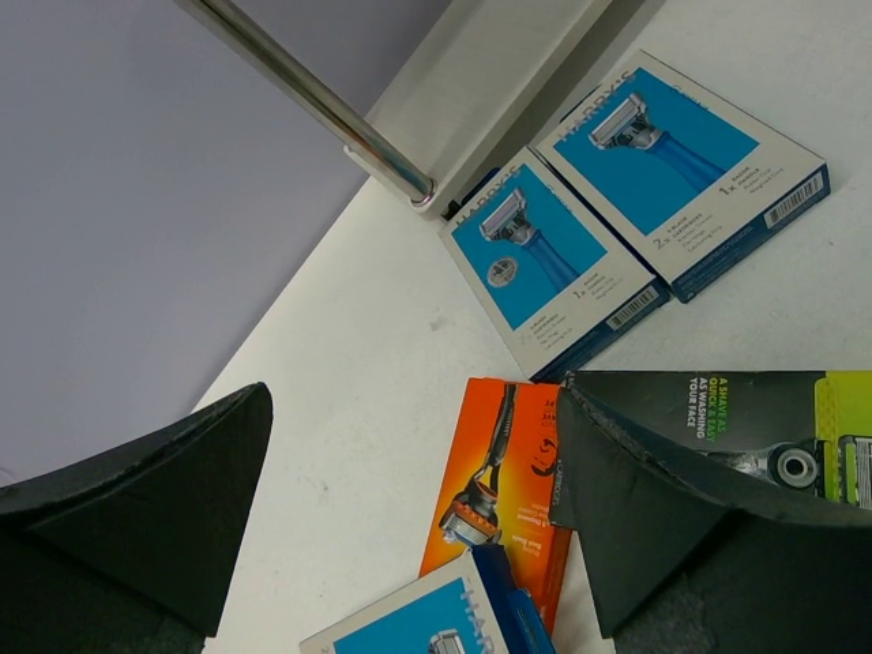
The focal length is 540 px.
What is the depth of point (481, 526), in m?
0.377
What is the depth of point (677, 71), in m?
0.403
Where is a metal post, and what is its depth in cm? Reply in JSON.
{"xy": [235, 23], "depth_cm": 34.1}
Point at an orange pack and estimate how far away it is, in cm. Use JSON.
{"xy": [495, 496], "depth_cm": 37.7}
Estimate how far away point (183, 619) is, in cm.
9.7
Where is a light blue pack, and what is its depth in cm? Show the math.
Pixel: (695, 183)
Edges: (617, 232), (741, 112)
Apparent size = √((741 − 617)² + (232 − 112)²) = 173 px
True size ≈ 11.2 cm
Distance = focal length × true size ÷ apparent size = 540 × 11.2 ÷ 173 = 35.0 cm
